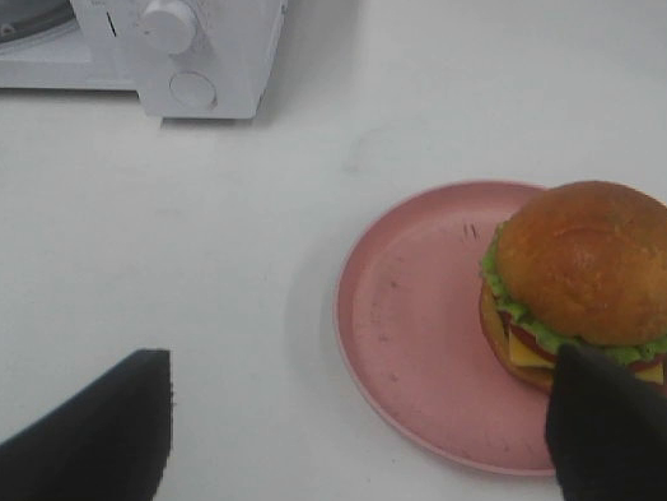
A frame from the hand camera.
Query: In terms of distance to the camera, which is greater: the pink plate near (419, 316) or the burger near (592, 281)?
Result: the pink plate
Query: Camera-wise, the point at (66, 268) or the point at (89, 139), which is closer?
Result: The point at (66, 268), I think.
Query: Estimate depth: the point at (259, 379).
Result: Looks like 39.2 cm.
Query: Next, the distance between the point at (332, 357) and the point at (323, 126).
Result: I get 21.6 cm.
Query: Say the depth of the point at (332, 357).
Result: It's about 39.8 cm away.
